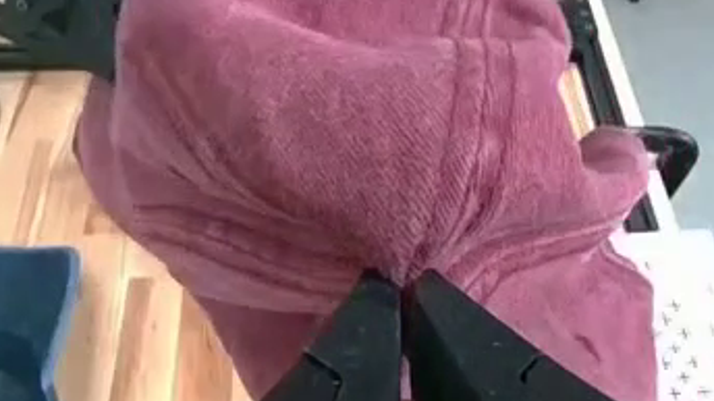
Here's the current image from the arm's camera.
Question: Estimate depth: the spot at (681, 36).
(A) 124.5 inches
(B) 75.0 inches
Answer: B

Question: Estimate depth: the spot at (3, 304).
(A) 7.8 inches
(B) 20.3 inches
(C) 12.6 inches
Answer: B

Question: Estimate depth: the spot at (96, 293).
(A) 21.0 inches
(B) 10.2 inches
Answer: A

